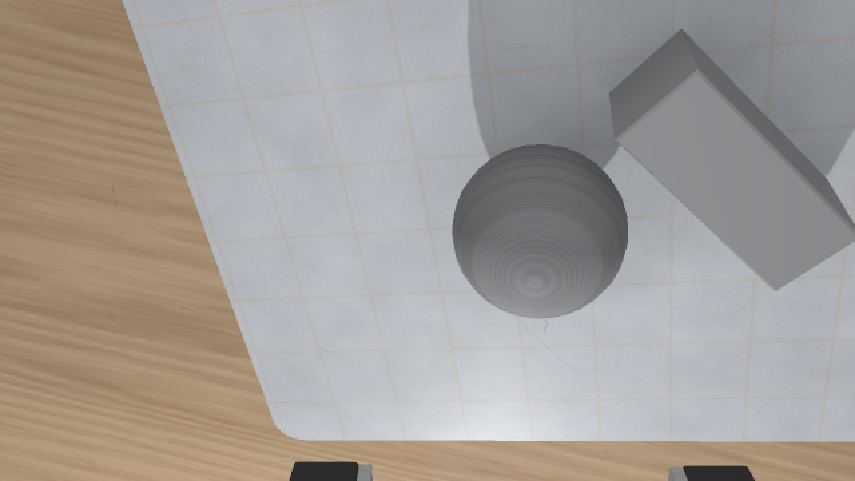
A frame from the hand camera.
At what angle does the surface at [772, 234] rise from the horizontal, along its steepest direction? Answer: roughly 0 degrees
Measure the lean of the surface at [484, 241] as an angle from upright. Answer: roughly 51 degrees
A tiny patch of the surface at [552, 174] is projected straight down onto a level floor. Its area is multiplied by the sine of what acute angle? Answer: roughly 20 degrees
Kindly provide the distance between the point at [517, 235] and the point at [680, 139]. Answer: roughly 53 millimeters
